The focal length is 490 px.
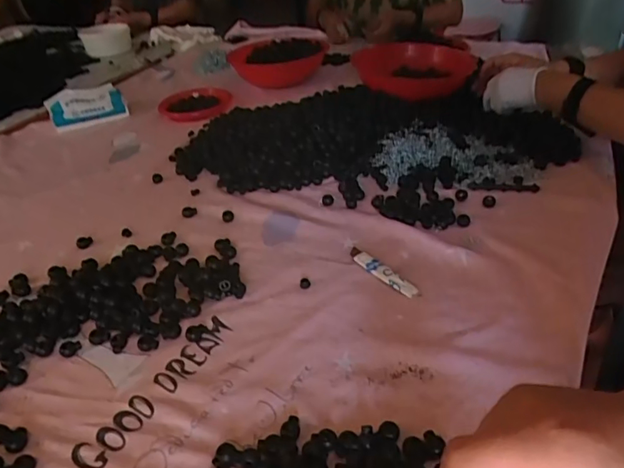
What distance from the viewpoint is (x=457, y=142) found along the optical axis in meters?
0.781

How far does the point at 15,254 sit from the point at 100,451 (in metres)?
0.371

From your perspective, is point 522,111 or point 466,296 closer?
point 466,296

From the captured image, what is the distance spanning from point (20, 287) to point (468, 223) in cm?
58.6

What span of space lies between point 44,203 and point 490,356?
0.691 m

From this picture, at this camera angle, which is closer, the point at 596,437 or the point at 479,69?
the point at 596,437

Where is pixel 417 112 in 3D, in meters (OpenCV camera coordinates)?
(0.179, -0.205, 0.838)

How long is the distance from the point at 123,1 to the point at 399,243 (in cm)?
155.6

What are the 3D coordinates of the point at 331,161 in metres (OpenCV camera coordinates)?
(0.031, -0.116, 0.793)

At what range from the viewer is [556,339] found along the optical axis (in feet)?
1.623

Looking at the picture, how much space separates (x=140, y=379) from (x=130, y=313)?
9.3cm

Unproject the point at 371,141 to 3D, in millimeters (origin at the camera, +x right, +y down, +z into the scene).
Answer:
(98, -151, 808)

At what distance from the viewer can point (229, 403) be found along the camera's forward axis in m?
0.472

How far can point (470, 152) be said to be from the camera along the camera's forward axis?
2.489 ft

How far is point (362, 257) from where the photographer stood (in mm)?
614

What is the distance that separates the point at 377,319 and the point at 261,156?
372mm

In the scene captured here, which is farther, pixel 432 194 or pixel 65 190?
pixel 65 190

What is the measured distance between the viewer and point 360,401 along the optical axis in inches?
18.28

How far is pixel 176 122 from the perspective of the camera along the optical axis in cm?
102.2

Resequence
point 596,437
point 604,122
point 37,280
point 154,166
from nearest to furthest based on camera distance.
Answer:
1. point 596,437
2. point 37,280
3. point 604,122
4. point 154,166

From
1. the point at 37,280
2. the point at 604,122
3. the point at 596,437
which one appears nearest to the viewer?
the point at 596,437

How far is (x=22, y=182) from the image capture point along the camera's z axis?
868 mm

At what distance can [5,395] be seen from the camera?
0.500 meters
